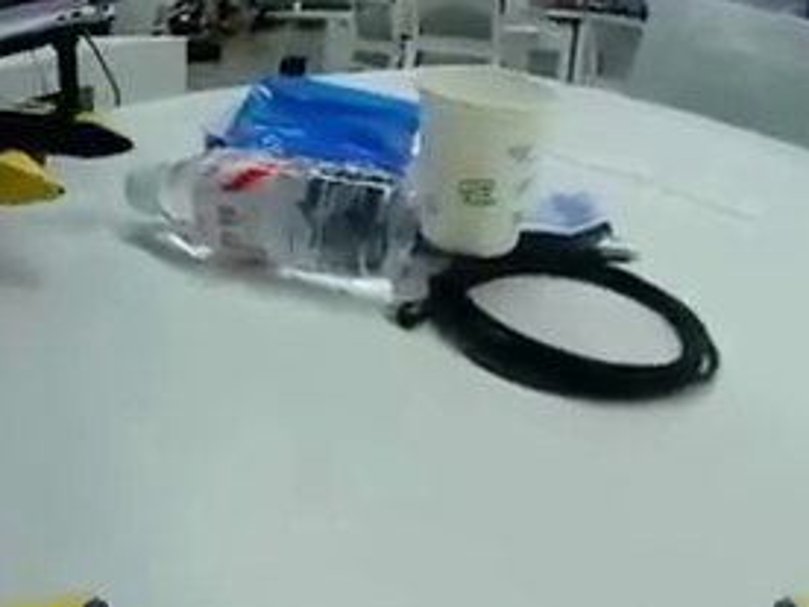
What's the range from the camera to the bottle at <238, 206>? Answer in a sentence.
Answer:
Seen from the camera, the bottle at <238, 206> lies at a depth of 0.302 meters.
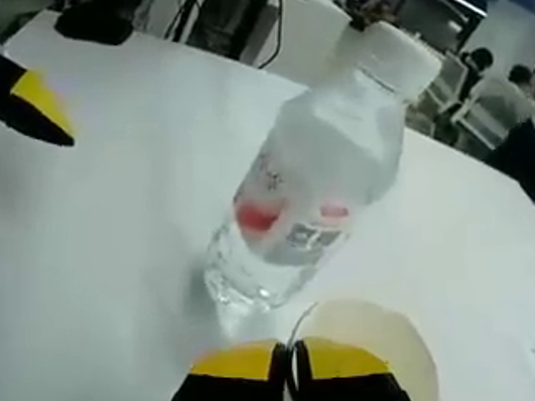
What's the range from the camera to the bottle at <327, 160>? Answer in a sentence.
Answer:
Seen from the camera, the bottle at <327, 160> lies at a depth of 0.138 meters.
